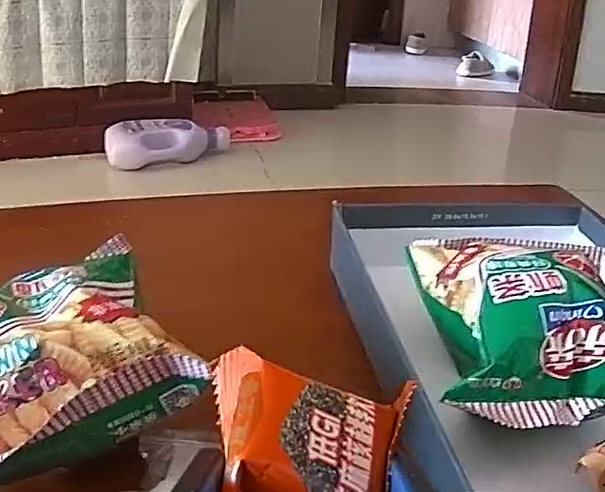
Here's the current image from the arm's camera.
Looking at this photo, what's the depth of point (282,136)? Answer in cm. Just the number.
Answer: 213.4
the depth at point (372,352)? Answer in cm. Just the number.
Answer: 34.2
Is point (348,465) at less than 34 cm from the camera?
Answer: yep
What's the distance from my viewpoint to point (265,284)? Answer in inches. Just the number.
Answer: 16.4
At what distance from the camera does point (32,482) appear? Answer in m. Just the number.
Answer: 0.260
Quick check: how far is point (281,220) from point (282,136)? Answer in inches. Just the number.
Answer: 65.6
